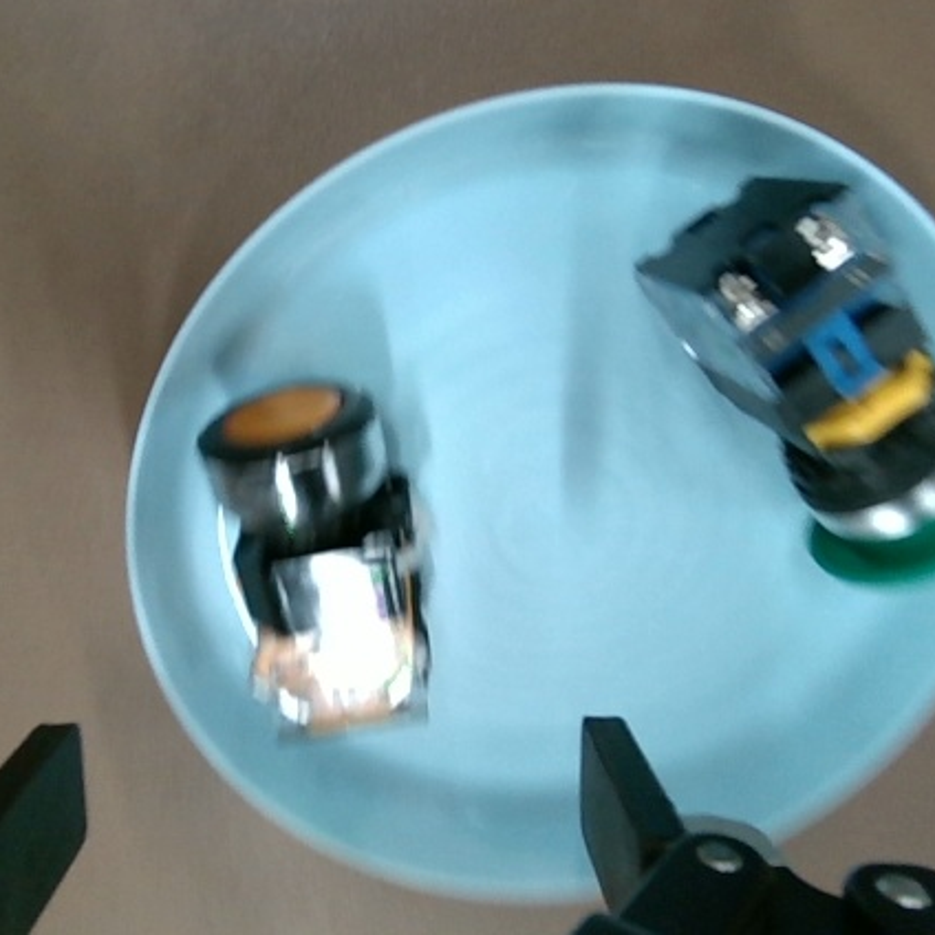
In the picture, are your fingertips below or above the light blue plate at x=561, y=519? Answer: Below
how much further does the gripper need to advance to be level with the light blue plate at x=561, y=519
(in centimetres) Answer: Approx. 3.2 cm
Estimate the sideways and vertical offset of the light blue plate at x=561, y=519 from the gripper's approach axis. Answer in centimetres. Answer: 4.9 cm right, then 3.6 cm up
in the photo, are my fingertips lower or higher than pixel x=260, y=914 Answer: Higher
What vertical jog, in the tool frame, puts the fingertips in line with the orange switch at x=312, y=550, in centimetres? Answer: 3.6 cm up
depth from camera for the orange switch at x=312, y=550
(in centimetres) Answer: Approx. 16.3 cm
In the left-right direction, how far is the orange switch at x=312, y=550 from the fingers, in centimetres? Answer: 0.5 cm left
